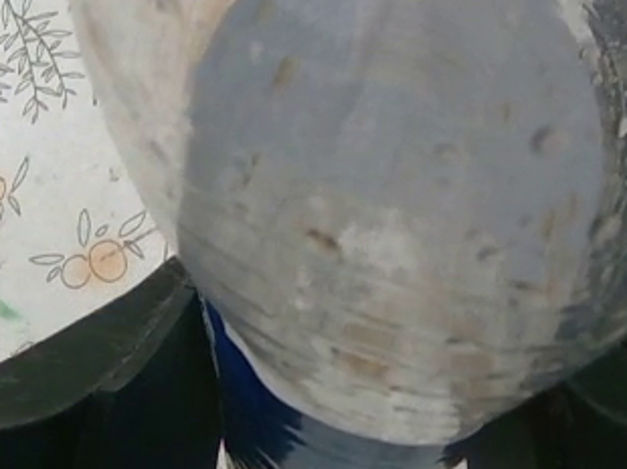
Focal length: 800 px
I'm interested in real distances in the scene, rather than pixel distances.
Distance between the spot at column 67, row 172 and the spot at column 106, row 415 please
Reply in plain English.
~18.9 cm
Distance between the spot at column 39, row 53 and the spot at column 108, row 112 please
Reply in plain English.
~2.9 cm
Distance between the spot at column 69, row 51 and the spot at column 75, row 277 please
Reply in plain English.
~7.0 cm
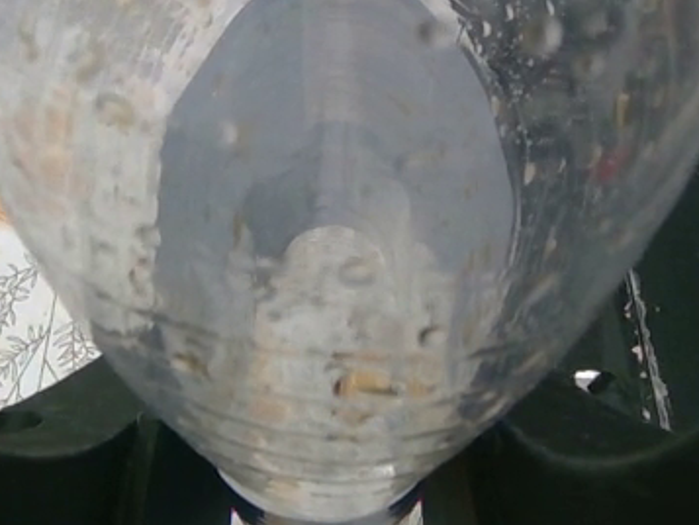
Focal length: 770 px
Distance between the spot at column 112, row 216 and the spot at column 304, row 218 please
Reply in plain English.
~1.7 cm
Distance between the spot at column 386, row 306 and the spot at column 51, row 379 please
Reply in plain English.
~31.7 cm
Distance between the spot at column 484, row 169 and the spot at column 32, row 93 please
Reply in plain English.
~4.1 cm
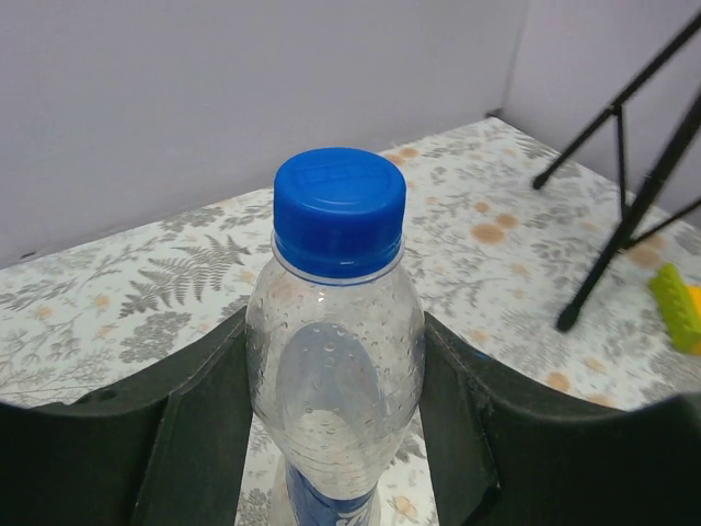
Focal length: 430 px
Distance between the spot at column 498, row 72 and the spot at column 271, row 495 please
Reply in plain English.
~74.2 cm
Distance between the spot at column 250, row 186 and the spot at column 100, row 352 please
Reply in plain English.
~30.2 cm
Distance between the spot at column 276, row 504 and the spot at column 490, row 134 please
Reply in plain English.
~64.4 cm
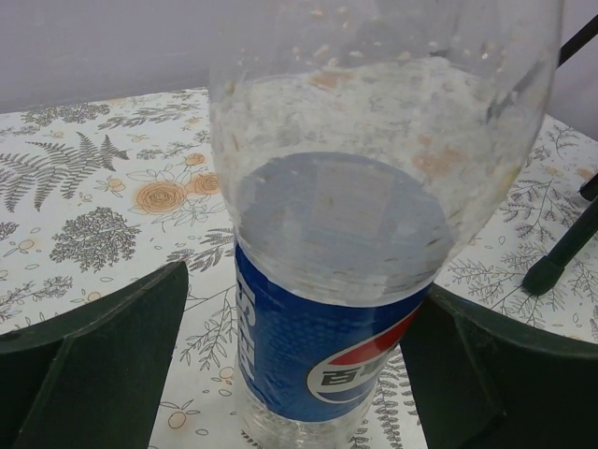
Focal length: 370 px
Distance between the spot at column 64, row 30 and the spot at column 54, row 248 please
Reply in plain English.
~24.1 cm
Distance between the spot at column 587, row 228 and the spot at column 258, row 253 please
Reply in plain English.
~25.6 cm
Distance between the spot at column 36, row 100 and the spot at column 595, row 334 please
Reply in plain English.
~53.7 cm
